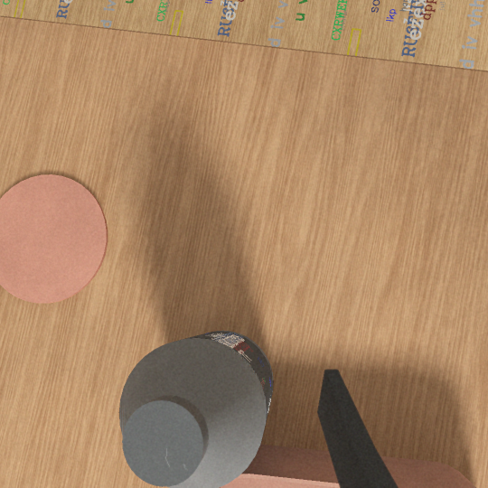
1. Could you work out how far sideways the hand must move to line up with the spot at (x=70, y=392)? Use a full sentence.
The sideways correction needed to align the end effector with the spot at (x=70, y=392) is 2.7 inches to the left.
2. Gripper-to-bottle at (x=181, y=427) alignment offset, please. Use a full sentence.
The end effector points straight at the bottle at (x=181, y=427) after shifting 0.4 inches to the right and 1.5 inches down.
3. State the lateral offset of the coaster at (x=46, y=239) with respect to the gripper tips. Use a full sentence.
The TCP must translate sideways to align with the coaster at (x=46, y=239), by 3.5 inches to the left.
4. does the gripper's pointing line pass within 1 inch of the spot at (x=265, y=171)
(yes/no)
no
